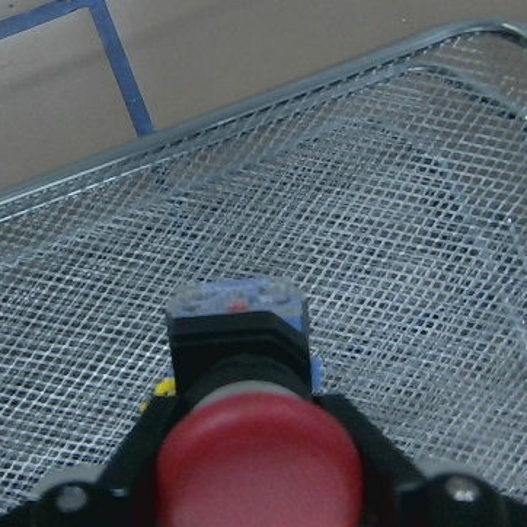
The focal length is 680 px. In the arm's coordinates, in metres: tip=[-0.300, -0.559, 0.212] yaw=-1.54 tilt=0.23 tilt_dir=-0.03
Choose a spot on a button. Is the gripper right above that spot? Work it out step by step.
Button: pixel (258, 459)
Where the gripper would land: (246, 430)
Offset right in the picture ≈ -0.001 m
Offset up in the picture ≈ 0.005 m (measured in the arm's xy plane; from this camera angle, the point appears below the landing spot)
Picture right, in the arm's axes = (cos(yaw), sin(yaw)) = (cos(-1.54), sin(-1.54)) = (0.031, -1.000)
Picture up, in the arm's axes = (-sin(yaw), cos(yaw)) = (1.000, 0.031)
Move = offset right * picture right + offset up * picture up = -0.001 * (0.031, -1.000) + 0.005 * (1.000, 0.031) = (0.005, 0.001) m
Goal = tip + move = (-0.300, -0.559) + (0.005, 0.001) = (-0.295, -0.558) m
Distance to move = sqrt(0.005^2 + 0.001^2) = 0.005 m
Lined up (within 0.02 m)? 0.005 < 0.02, so yes
